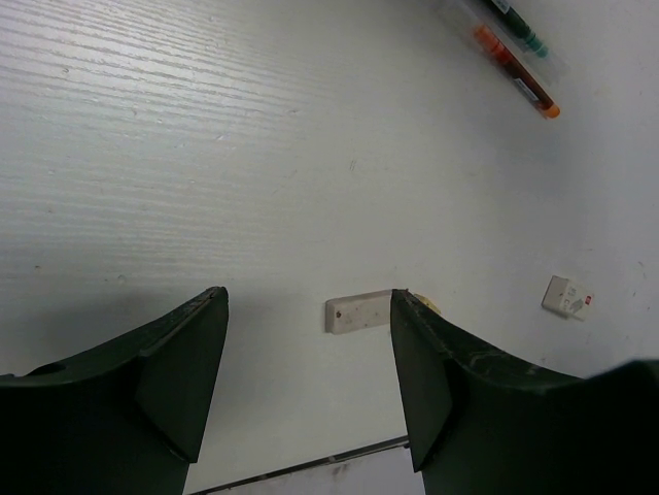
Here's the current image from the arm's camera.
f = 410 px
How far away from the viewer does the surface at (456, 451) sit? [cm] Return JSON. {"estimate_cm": 7.6}
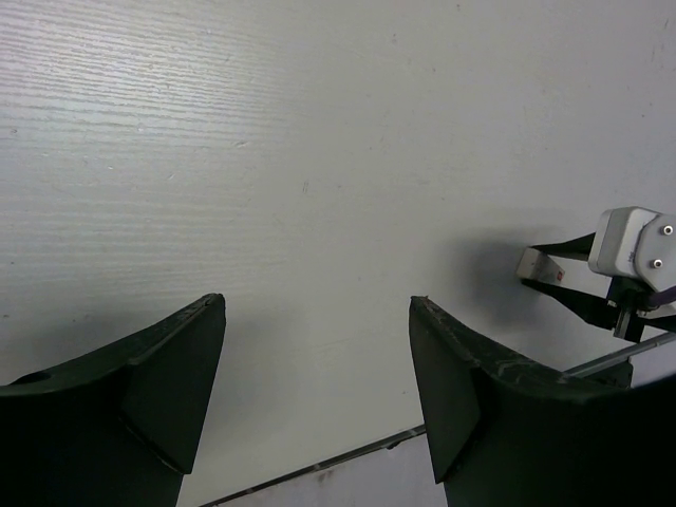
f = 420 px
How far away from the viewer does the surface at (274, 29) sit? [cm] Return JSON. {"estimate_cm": 23.9}
